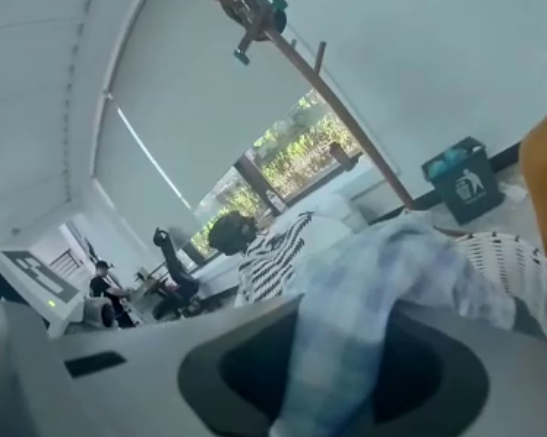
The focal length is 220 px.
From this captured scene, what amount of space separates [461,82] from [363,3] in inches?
21.21

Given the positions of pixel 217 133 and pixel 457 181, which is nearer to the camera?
pixel 457 181

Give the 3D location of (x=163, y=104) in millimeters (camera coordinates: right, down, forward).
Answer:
(-924, -865, 1622)

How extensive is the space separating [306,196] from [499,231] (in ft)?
3.942

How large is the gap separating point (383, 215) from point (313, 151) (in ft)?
2.124

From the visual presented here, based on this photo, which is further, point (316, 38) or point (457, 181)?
point (316, 38)

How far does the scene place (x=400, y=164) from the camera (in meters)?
0.924

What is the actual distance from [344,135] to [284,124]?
17.02 inches

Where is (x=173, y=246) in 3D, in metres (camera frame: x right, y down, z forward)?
(-1.131, 0.323, 2.531)

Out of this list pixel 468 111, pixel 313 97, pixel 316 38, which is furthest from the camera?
pixel 313 97

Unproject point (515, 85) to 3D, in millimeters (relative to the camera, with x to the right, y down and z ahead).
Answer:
(924, -512, 432)

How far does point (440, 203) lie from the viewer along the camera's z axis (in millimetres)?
891

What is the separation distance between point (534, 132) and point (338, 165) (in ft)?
4.279

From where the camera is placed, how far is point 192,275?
2.601 meters

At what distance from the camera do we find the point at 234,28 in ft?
3.351

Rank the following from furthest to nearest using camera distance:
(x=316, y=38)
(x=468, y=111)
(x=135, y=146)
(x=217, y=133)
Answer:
1. (x=135, y=146)
2. (x=217, y=133)
3. (x=316, y=38)
4. (x=468, y=111)

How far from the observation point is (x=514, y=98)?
0.463 meters

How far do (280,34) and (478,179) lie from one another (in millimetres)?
839

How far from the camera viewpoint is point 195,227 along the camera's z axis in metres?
2.201

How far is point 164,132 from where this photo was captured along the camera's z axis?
5.848 ft

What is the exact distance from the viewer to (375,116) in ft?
2.834

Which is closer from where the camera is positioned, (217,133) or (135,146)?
(217,133)

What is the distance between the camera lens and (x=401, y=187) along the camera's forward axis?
57.1cm
